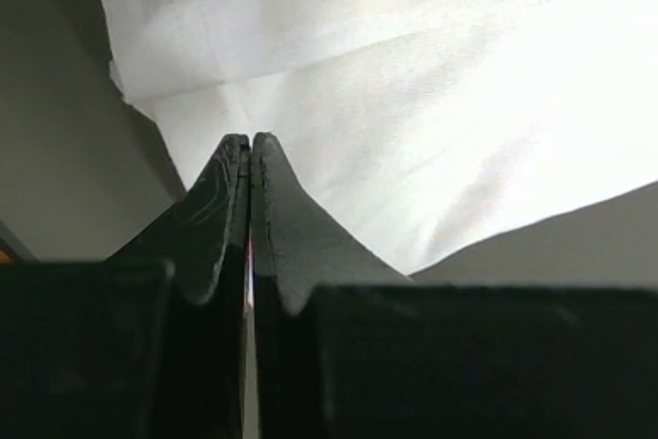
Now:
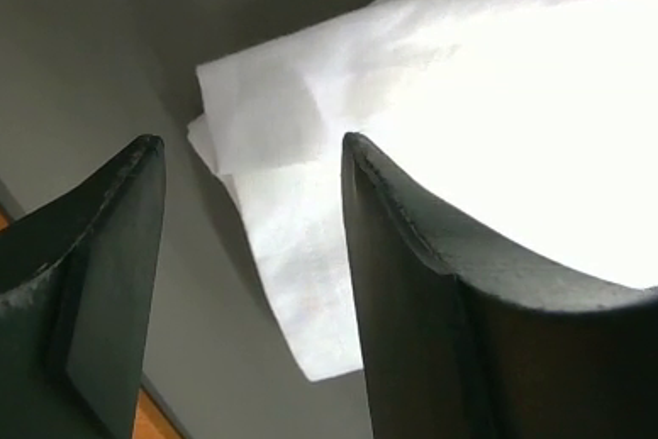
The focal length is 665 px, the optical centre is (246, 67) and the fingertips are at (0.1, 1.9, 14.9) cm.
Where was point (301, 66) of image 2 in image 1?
out of view
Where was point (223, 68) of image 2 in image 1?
out of view
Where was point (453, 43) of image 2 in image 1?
out of view
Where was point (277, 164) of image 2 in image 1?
[190, 87]
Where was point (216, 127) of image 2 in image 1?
[121, 55]
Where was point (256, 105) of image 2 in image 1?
[164, 28]
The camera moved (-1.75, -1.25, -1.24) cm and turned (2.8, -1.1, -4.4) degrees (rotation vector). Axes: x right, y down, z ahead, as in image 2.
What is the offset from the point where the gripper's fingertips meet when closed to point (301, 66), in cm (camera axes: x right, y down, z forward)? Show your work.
Same point in image 1: out of view, so can't triangulate
Depth by eye ≈ 16.3 cm
Right of the camera = (x - centre x) · depth / focal length = (301 - 246) · 16.3 / 665 = 1.3 cm
Down from the camera = (y - centre y) · depth / focal length = (66 - 67) · 16.3 / 665 = 0.0 cm
From the fingertips = (right, down, depth) - fingertips = (1.3, 0.0, 16.3) - (0.1, 1.9, 14.9) = (1.2, -1.9, 1.4) cm
Between the fingers? no
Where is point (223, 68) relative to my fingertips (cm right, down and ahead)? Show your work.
Same point in image 1: out of view, so can't triangulate
Depth by eye ≈ 16.5 cm
Right of the camera = (x - centre x) · depth / focal length = (223 - 246) · 16.5 / 665 = -0.6 cm
Down from the camera = (y - centre y) · depth / focal length = (68 - 67) · 16.5 / 665 = 0.0 cm
From the fingertips = (right, down, depth) - fingertips = (-0.6, 0.0, 16.5) - (0.1, 1.9, 14.9) = (-0.7, -1.9, 1.6) cm
Between the fingers? no
